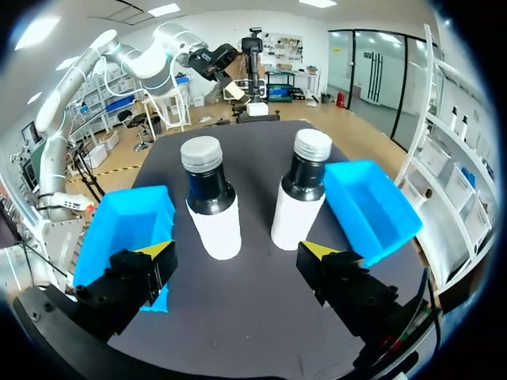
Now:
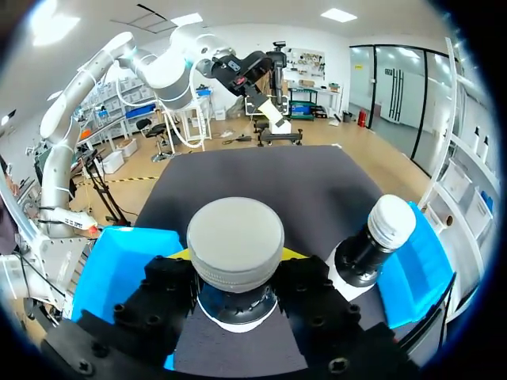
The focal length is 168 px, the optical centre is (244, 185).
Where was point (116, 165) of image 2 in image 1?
[99, 159]
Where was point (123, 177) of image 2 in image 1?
[108, 169]
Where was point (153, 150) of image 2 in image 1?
[135, 140]
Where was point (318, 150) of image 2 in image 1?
[287, 125]
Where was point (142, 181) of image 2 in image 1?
[127, 171]
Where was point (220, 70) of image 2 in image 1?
[195, 60]
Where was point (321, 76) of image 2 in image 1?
[299, 59]
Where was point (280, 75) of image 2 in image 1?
[256, 60]
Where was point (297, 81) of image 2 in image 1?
[274, 64]
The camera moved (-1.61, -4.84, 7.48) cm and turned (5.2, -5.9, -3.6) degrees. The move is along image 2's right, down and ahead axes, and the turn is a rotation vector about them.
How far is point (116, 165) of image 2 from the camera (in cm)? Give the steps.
In image 1: (99, 159)
Lens distortion: too large to triangulate
Depth ~ 208.0 cm
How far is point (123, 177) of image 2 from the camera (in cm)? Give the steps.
In image 1: (108, 169)
Lens distortion: too large to triangulate
Depth ~ 194.8 cm
